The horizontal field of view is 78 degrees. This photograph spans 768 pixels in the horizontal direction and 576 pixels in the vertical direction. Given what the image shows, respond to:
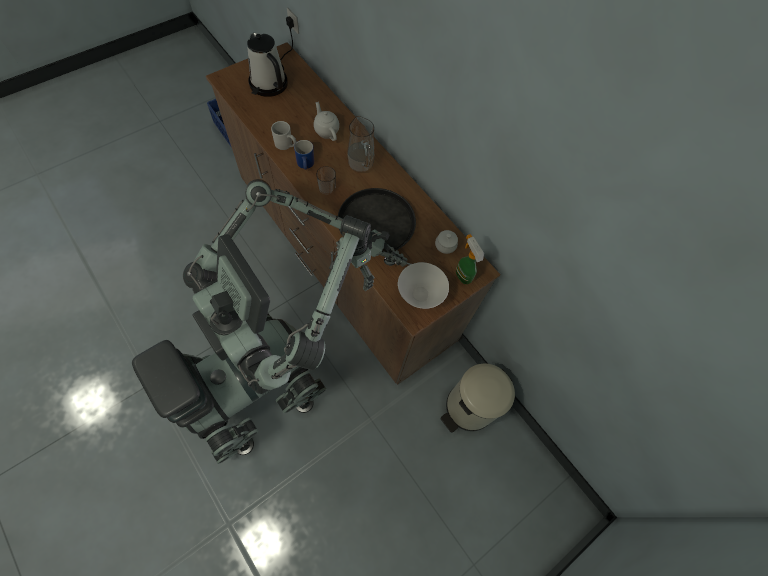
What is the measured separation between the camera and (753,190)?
0.960 meters

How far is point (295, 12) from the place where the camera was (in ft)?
7.173

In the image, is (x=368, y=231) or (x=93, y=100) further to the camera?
(x=93, y=100)

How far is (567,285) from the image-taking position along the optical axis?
1608 millimetres

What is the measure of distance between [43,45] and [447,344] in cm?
321.8

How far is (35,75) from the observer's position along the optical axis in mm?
3196

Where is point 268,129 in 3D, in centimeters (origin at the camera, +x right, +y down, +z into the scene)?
(-51.8, -71.1, 214.0)

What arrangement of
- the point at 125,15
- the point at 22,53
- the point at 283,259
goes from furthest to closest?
the point at 125,15
the point at 22,53
the point at 283,259

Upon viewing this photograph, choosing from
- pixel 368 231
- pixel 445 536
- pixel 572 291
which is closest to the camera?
pixel 368 231

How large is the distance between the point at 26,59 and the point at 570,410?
12.673 ft

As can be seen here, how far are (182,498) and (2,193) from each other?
7.055 ft

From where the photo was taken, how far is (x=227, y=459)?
229.6cm

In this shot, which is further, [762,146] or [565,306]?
[565,306]

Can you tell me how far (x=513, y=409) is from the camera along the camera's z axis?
8.164ft

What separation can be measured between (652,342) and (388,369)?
50.19 inches

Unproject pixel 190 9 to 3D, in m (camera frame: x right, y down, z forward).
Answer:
(-1.420, -2.044, 3.501)

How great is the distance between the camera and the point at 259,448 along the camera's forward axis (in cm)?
232.7

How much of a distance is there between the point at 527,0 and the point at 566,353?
1216mm

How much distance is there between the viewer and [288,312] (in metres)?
2.644

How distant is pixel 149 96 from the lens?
3265 millimetres

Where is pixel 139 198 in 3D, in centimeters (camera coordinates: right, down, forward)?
(-148.8, -54.5, 290.4)

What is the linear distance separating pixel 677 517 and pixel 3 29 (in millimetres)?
4349

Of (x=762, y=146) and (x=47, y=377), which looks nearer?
(x=762, y=146)
